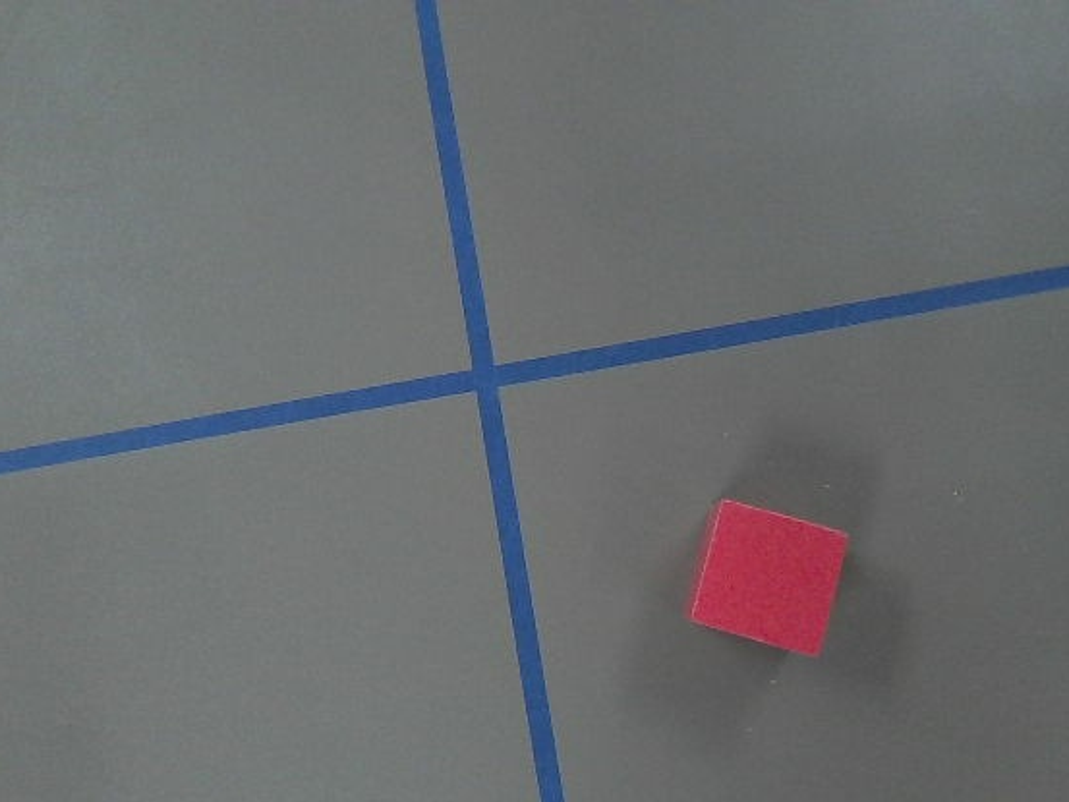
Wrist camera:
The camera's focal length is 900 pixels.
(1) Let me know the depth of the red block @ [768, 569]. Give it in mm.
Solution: Roughly 348 mm from the viewpoint.
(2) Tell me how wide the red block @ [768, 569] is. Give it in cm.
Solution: Somewhere near 5.2 cm.
